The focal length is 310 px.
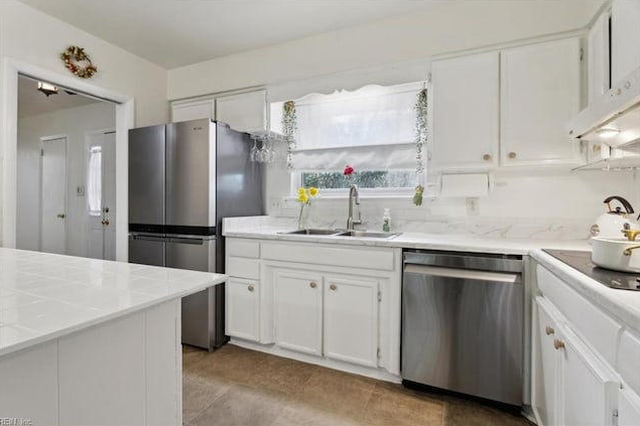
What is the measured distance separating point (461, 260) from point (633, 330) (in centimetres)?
102

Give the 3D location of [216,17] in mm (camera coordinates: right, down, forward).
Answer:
(-795, -1496, 2352)

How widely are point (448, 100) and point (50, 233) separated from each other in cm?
548

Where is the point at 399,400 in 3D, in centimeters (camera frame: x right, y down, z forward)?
(46, 108, 177)

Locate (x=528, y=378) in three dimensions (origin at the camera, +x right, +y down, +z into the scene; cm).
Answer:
(109, 86, 161)

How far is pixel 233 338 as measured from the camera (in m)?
2.49

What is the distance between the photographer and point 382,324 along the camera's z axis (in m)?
1.93

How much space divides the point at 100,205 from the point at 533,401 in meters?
4.82

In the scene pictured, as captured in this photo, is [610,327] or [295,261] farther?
[295,261]

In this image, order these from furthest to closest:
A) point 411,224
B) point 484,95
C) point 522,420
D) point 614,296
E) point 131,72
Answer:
1. point 131,72
2. point 411,224
3. point 484,95
4. point 522,420
5. point 614,296

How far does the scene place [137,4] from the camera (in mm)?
2224

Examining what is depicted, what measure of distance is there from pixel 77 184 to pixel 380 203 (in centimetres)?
425

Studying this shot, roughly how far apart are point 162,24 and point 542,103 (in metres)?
2.81

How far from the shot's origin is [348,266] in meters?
1.99

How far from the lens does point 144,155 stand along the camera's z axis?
264 centimetres

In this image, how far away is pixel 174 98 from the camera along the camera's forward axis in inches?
127

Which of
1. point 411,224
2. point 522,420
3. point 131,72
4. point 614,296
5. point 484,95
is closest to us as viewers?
point 614,296

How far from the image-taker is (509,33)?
1976mm

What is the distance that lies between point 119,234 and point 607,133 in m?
3.49

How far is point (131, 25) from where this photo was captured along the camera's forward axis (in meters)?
2.47

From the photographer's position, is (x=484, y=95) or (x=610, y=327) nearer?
(x=610, y=327)

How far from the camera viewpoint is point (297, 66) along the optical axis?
2646 millimetres
